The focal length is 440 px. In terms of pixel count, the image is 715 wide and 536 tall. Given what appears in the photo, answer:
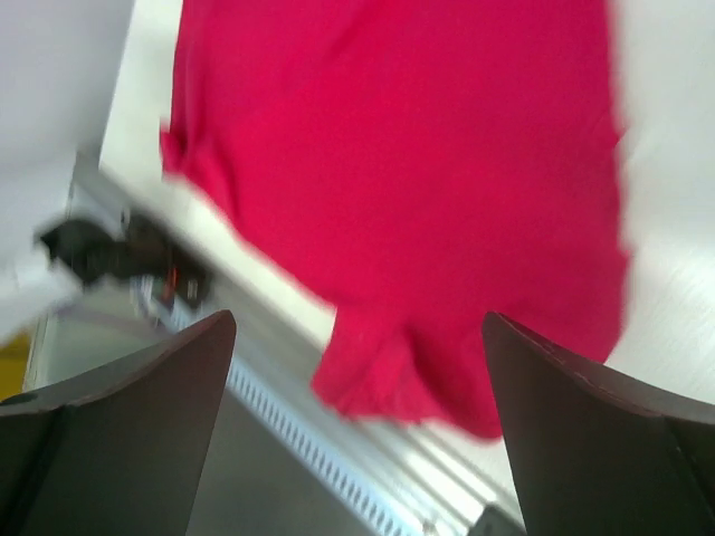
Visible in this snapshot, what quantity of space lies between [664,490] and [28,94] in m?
0.87

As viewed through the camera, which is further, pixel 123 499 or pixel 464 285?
pixel 464 285

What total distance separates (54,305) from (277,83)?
0.36 metres

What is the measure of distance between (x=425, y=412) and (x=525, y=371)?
29.3cm

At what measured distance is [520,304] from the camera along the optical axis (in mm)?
354

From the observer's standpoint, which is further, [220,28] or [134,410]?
[220,28]

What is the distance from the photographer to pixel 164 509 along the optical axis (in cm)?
9.8

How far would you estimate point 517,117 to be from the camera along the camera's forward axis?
1.127 ft

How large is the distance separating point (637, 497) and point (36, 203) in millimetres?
919

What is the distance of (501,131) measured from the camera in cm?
35.2

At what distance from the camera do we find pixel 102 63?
0.71m

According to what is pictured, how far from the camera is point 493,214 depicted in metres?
0.36

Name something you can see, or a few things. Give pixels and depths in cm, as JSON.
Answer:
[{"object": "shirt", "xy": [425, 156], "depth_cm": 39.2}]

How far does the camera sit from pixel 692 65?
28.7cm

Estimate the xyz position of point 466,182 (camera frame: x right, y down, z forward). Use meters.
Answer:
(0.092, -0.078, 0.373)

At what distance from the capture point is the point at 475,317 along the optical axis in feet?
1.23

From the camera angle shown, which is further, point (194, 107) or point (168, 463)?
point (194, 107)

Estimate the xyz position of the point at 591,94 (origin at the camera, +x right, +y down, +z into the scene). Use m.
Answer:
(0.170, -0.131, 0.315)
